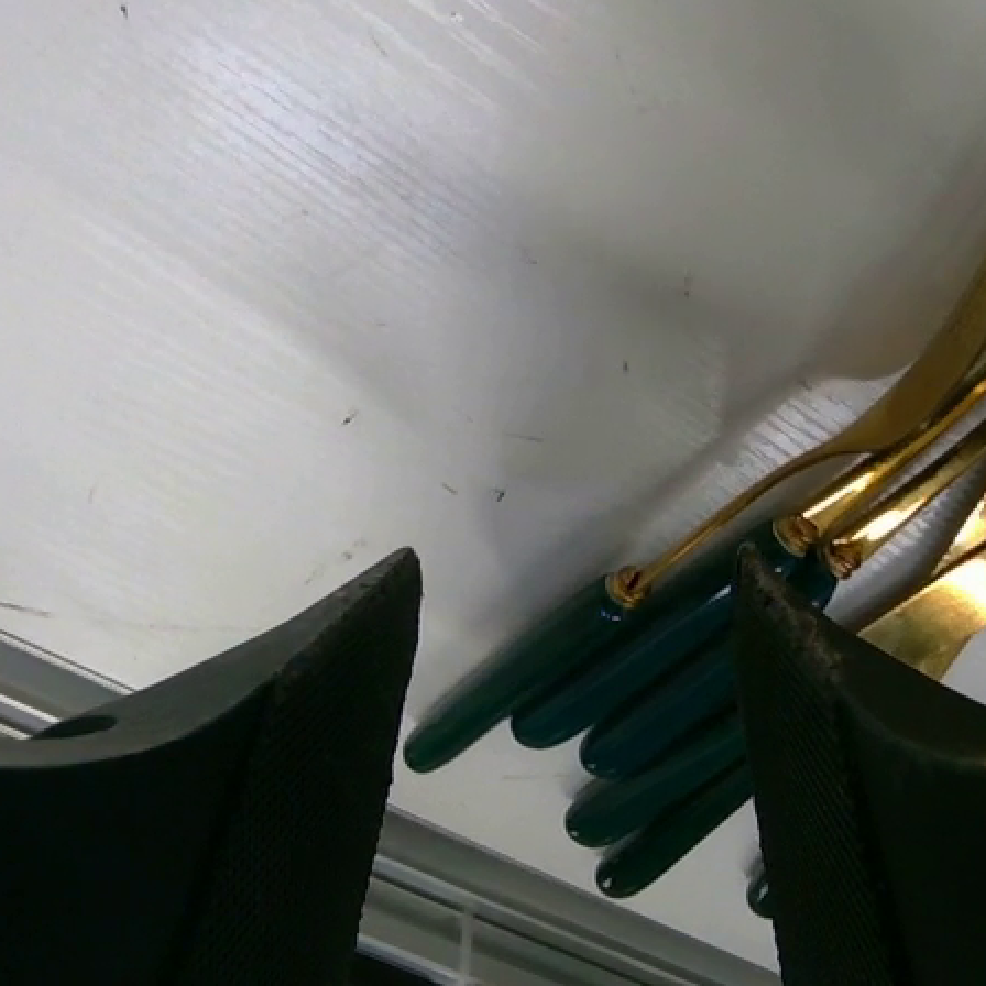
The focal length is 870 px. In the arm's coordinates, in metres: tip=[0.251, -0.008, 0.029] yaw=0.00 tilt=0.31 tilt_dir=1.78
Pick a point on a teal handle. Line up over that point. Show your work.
Teal handle: pixel (588, 621)
Going straight down, the gripper lands at: (582, 488)
Error right in the picture ≈ 0.002 m
Error up in the picture ≈ -0.027 m
Picture right, in the arm's axes = (cos(yaw), sin(yaw)) = (cos(0.00), sin(0.00)) = (1.000, 0.000)
Picture up, in the arm's axes = (-sin(yaw), cos(yaw)) = (0.000, 1.000)
Move = error right × picture right + error up × picture up = 0.002 × (1.000, 0.000) + (-0.027) × (0.000, 1.000) = (0.002, -0.027) m
New position = tip + move = (0.251, -0.008) + (0.002, -0.027) = (0.253, -0.035) m
Length of the move = √(0.002² + (-0.027)²) = 0.027 m
Lined up already (within 0.02 m)? 0.027 ≥ 0.02, so no
